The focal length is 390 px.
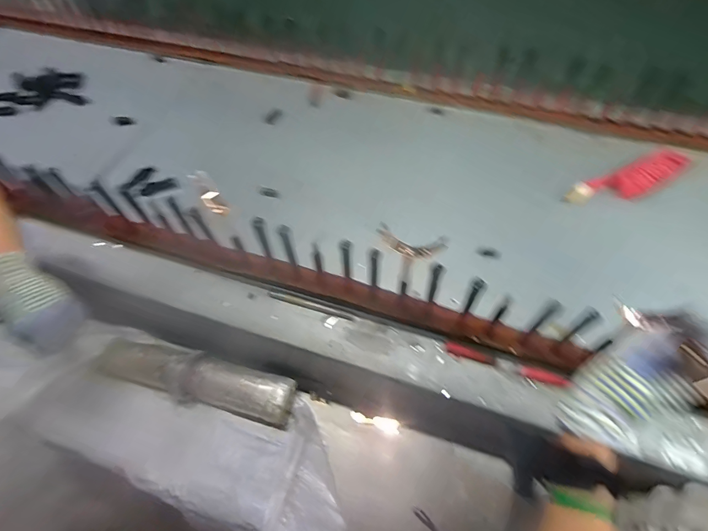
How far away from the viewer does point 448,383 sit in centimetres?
65.4

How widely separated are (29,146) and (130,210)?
2.001 ft

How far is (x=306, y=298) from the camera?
2.352ft

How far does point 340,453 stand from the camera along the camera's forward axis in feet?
2.56

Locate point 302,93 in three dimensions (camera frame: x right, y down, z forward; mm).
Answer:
(-137, -459, 1037)

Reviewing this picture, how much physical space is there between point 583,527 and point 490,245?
877 millimetres

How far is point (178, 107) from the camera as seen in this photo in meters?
1.01

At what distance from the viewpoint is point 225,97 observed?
3.296ft

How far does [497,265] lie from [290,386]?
72.1cm

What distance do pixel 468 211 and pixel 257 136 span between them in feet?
2.12

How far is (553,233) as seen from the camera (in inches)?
41.86

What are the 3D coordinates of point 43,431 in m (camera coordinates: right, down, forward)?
(-0.682, 0.364, 0.853)

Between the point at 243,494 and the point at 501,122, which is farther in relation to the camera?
the point at 501,122

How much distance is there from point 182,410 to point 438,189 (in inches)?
35.20

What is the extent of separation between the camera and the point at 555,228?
3.472ft

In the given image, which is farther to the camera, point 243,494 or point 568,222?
point 568,222

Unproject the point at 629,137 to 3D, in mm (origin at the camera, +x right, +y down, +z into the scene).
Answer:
(660, -306, 928)

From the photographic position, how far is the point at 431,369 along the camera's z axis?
2.183ft

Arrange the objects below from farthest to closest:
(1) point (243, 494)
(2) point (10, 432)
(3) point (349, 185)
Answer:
(3) point (349, 185), (2) point (10, 432), (1) point (243, 494)

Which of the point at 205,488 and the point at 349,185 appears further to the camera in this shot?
the point at 349,185

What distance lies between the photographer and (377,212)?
4.002 ft

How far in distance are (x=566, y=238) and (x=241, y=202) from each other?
0.89m

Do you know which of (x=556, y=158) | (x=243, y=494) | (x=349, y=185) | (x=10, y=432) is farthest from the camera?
(x=349, y=185)
